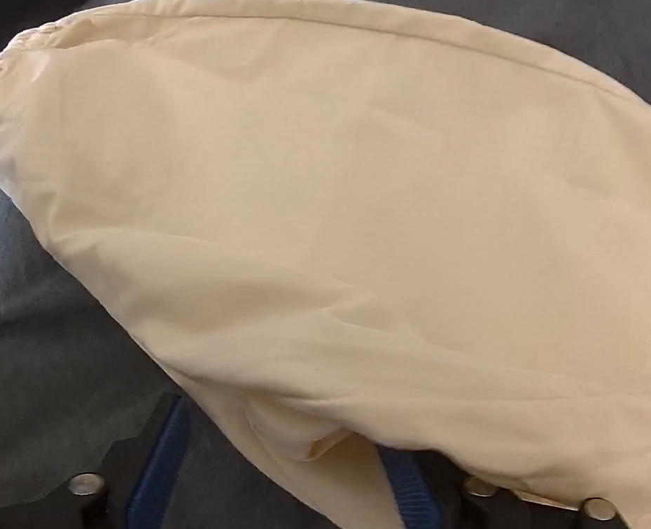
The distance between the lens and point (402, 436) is 84 mm.
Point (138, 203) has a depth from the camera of 150 mm.
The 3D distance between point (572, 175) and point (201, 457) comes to 168 mm.
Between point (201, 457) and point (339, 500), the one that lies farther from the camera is point (201, 457).
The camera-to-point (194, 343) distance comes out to 107 mm.
